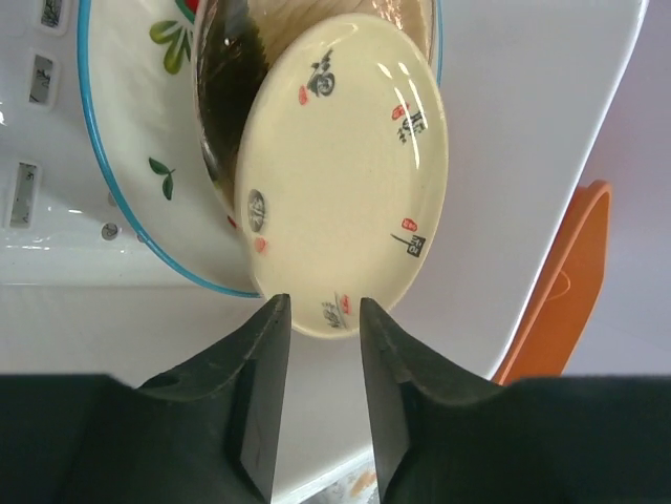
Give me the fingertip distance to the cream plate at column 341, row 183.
approximately 61 mm
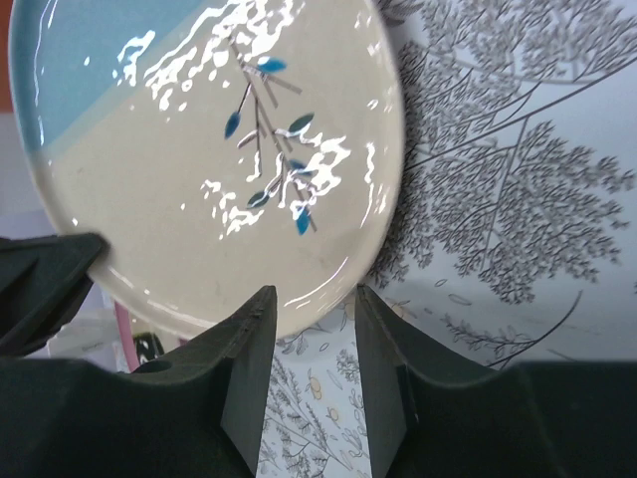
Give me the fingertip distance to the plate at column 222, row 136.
approximately 87 mm
